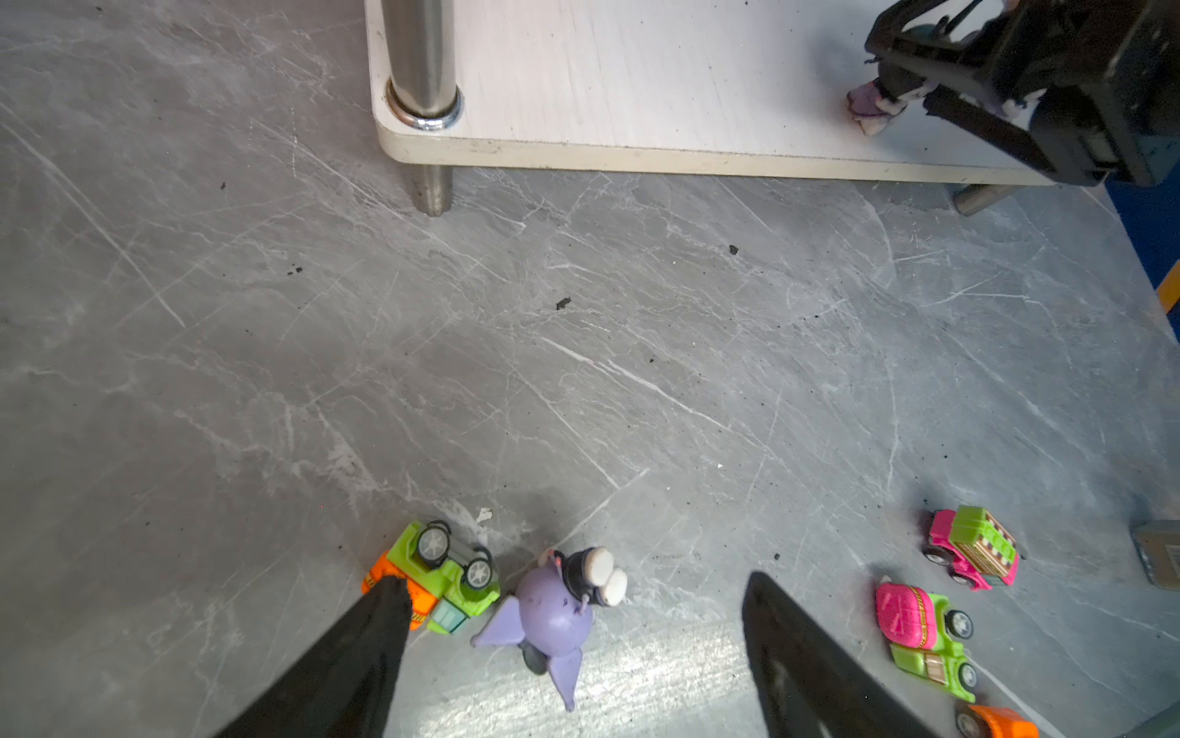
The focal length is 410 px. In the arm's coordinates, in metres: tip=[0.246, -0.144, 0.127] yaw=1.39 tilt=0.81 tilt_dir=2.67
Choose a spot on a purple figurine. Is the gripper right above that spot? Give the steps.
Purple figurine: at (542, 618)
Where the gripper would land: (502, 547)
Gap right in the picture ≈ 0.014 m
Gap up in the picture ≈ -0.023 m
Picture right, in the arm's axes = (cos(yaw), sin(yaw)) = (cos(1.39), sin(1.39)) = (0.180, 0.984)
Picture up, in the arm's axes = (-sin(yaw), cos(yaw)) = (-0.984, 0.180)
Move = gap right * picture right + gap up * picture up = 0.014 * (0.180, 0.984) + (-0.023) * (-0.984, 0.180) = (0.025, 0.010) m
Goal = tip + move = (0.246, -0.144) + (0.025, 0.010) = (0.271, -0.134) m
Distance to move = sqrt(0.025^2 + 0.010^2) = 0.027 m
Lined up (within 0.02 m)? 0.027 >= 0.02, so no
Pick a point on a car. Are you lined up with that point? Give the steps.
Car: at (448, 572)
Where the gripper would land: (502, 547)
Gap right in the picture ≈ -0.024 m
Gap up in the picture ≈ -0.005 m
Picture right, in the arm's axes = (cos(yaw), sin(yaw)) = (cos(1.39), sin(1.39)) = (0.180, 0.984)
Picture up, in the arm's axes = (-sin(yaw), cos(yaw)) = (-0.984, 0.180)
Move = gap right * picture right + gap up * picture up = -0.024 * (0.180, 0.984) + (-0.005) * (-0.984, 0.180) = (0.001, -0.025) m
Goal = tip + move = (0.246, -0.144) + (0.001, -0.025) = (0.247, -0.169) m
Distance to move = sqrt(0.001^2 + (-0.025)^2) = 0.025 m
Lined up (within 0.02 m)? 0.025 >= 0.02, so no
